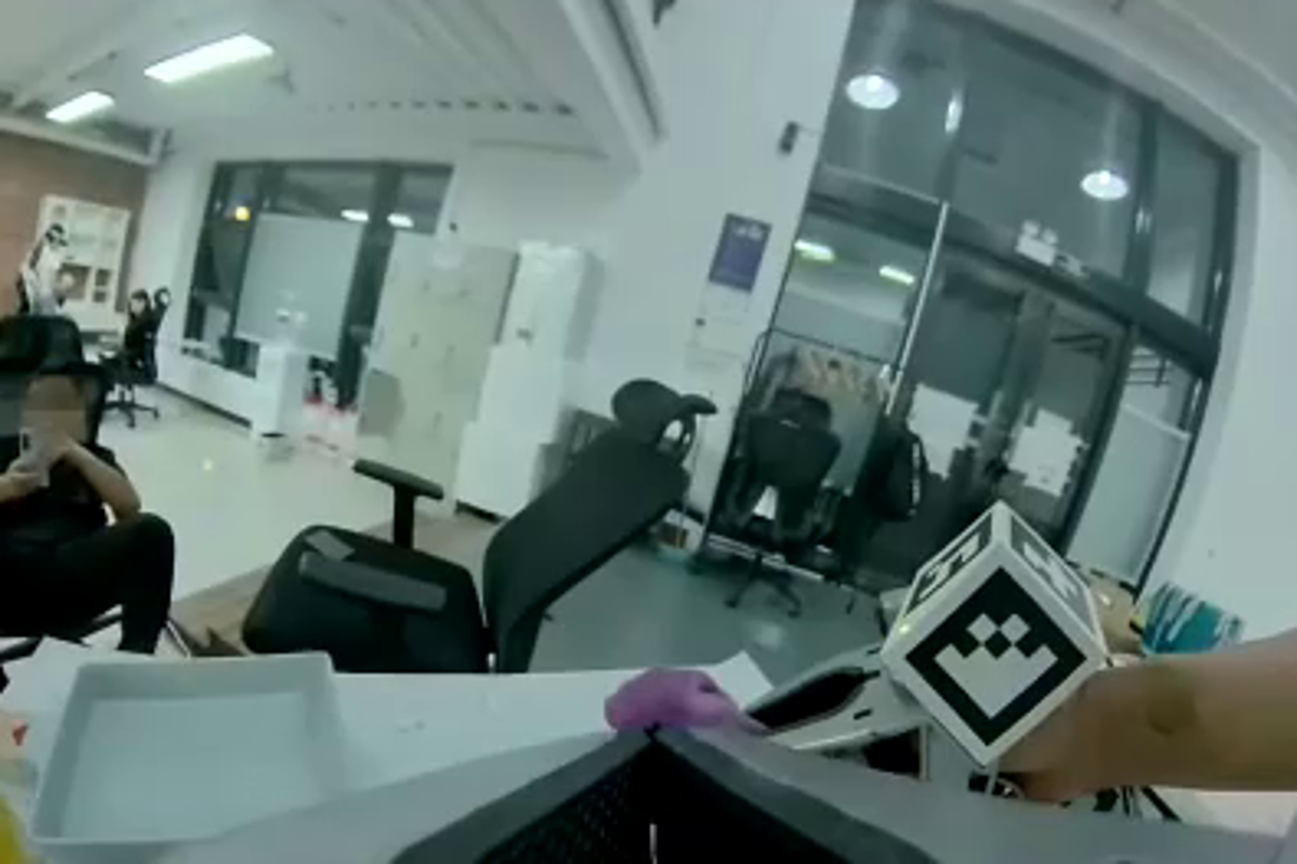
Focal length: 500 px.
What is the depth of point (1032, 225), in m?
2.652
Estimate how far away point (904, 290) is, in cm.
290.6
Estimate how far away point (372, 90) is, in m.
2.782
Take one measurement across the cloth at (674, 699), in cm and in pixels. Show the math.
Physical size ≈ 7.1 cm
Edge pixels: (609, 698), (733, 701)
Size in the image = √((733 - 609)² + (701 - 698)²) = 124 px
